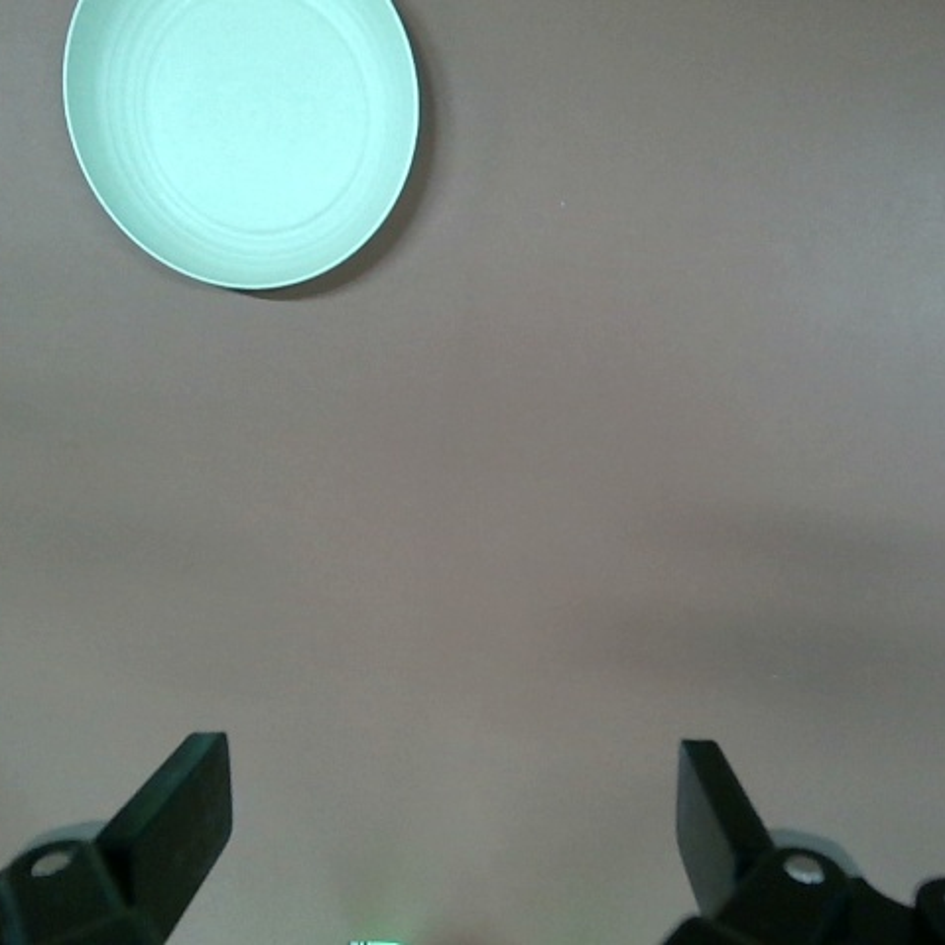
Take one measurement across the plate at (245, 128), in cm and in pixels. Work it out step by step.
Physical span ≈ 21.9 cm
Edges: (73, 144), (414, 144)
Apparent span = 414 - 73 = 341 px
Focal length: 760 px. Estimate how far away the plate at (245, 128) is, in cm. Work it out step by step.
Distance = focal length · physical span / apparent span = 760 · 21.9 / 341 = 48.8 cm
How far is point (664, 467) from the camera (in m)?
0.545
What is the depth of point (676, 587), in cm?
56.3
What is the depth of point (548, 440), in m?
0.543
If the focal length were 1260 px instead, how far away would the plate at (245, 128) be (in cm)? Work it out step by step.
Distance = focal length · physical span / apparent span = 1260 · 21.9 / 341 = 80.9 cm
